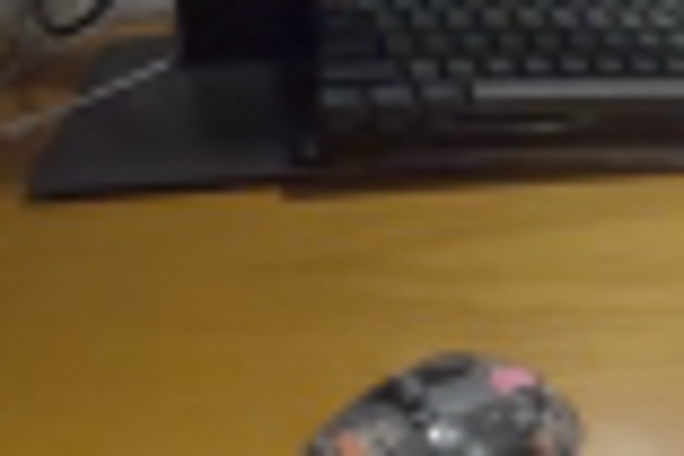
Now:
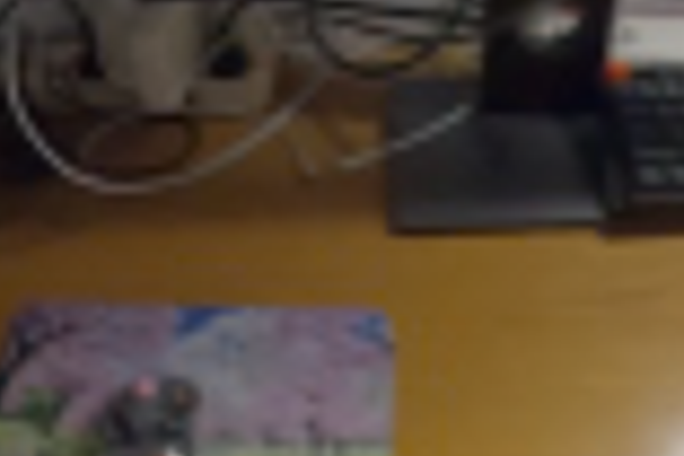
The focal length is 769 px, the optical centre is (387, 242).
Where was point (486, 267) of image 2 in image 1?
[115, 235]
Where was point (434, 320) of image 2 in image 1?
[20, 297]
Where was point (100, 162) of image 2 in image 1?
out of view
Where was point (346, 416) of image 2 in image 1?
out of view
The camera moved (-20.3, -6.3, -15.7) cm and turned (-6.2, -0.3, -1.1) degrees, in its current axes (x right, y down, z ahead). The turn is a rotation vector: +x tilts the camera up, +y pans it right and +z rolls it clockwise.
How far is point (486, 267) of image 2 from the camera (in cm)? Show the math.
In image 1: (115, 235)
Lens distortion: too large to triangulate
Estimated depth ≈ 52.7 cm
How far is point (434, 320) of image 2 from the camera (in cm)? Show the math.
In image 1: (20, 297)
Lens distortion: too large to triangulate
Estimated depth ≈ 49.5 cm
